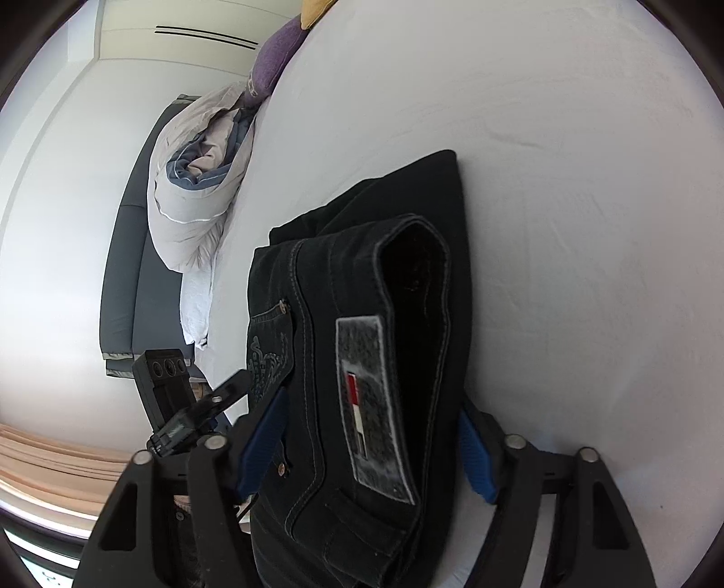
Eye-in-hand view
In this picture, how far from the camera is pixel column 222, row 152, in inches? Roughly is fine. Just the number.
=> 29
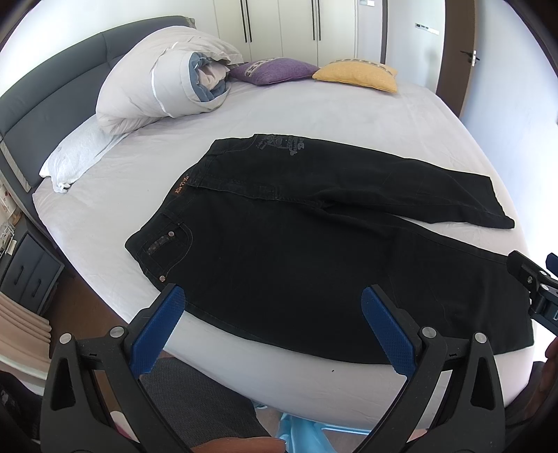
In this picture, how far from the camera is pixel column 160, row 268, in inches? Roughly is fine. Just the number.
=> 13
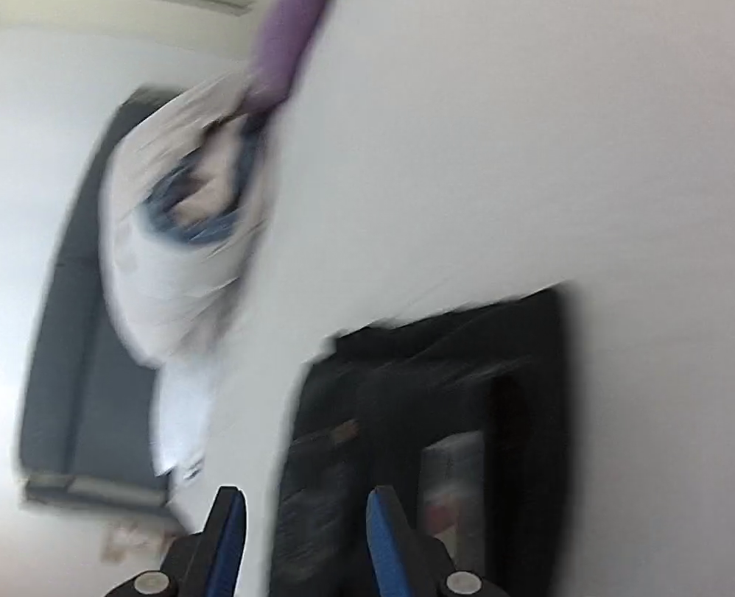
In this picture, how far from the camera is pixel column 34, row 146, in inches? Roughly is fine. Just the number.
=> 72
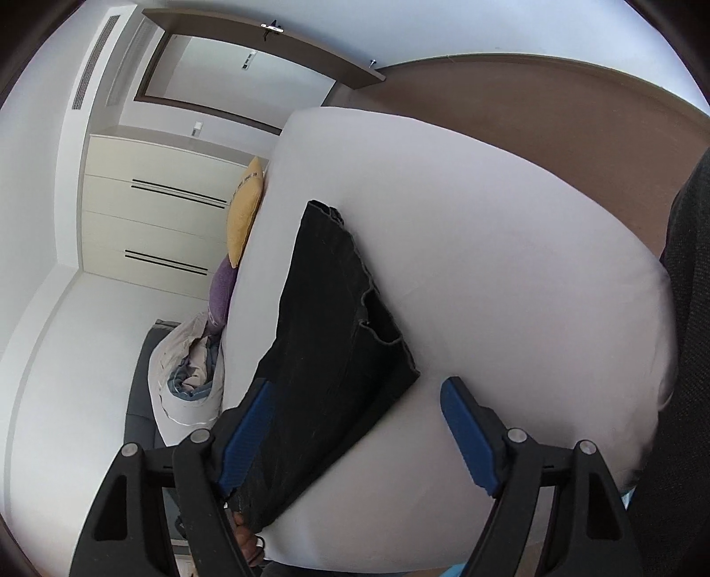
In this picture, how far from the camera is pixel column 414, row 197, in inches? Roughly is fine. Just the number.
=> 6
